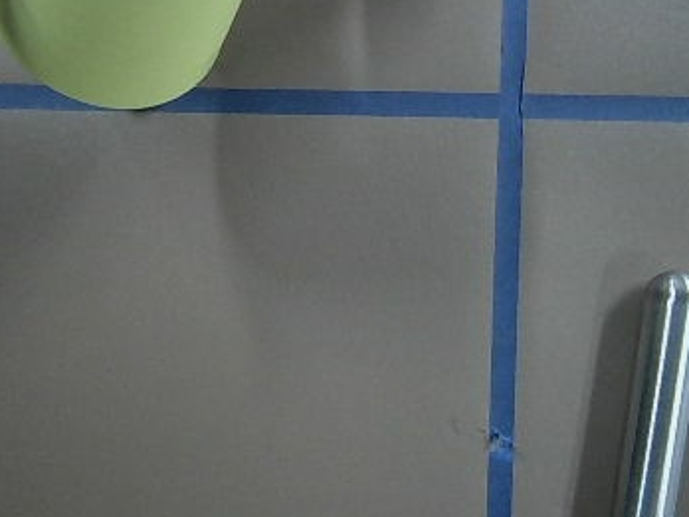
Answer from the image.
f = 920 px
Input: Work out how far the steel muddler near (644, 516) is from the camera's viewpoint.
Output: Roughly 352mm from the viewpoint.
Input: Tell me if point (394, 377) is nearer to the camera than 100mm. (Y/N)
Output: N
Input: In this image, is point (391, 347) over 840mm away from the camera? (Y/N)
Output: N
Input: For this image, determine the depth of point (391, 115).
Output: Roughly 366mm from the viewpoint.
